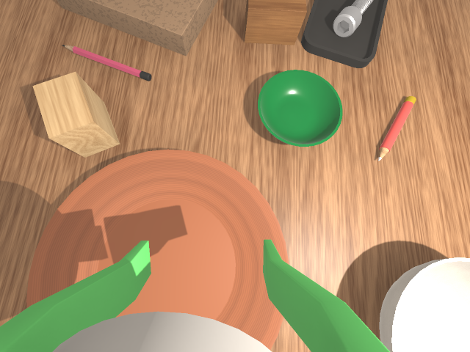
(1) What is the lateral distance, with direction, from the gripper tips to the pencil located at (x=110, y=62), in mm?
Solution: 139 mm to the left
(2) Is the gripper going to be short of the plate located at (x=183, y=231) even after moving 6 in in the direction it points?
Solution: No
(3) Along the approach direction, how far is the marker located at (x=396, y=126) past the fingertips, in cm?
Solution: 15.3 cm
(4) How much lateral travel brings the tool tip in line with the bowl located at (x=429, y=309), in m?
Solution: 0.224 m to the right
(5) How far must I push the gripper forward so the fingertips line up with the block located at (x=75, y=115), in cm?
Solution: 9.1 cm
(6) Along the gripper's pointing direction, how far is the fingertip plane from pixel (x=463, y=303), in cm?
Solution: 7.3 cm
